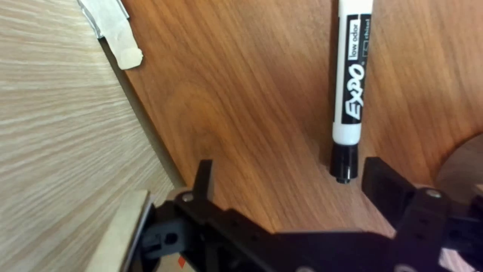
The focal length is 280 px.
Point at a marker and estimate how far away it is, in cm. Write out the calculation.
Pixel: (350, 75)
Edges: (335, 90), (363, 92)
Size in pixels = sqrt((363 - 335)**2 + (92 - 90)**2) = 28 px
True size ~ 1.7 cm
Distance from the camera = focal length * true size / size in pixels = 280 * 1.7 / 28 = 17.0 cm
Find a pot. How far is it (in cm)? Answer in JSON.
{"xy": [462, 166], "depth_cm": 16.6}
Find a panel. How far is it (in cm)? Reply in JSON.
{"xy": [72, 98], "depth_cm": 15.5}
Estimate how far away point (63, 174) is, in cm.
13.2
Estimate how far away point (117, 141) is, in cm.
17.7
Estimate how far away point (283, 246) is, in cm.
8.0
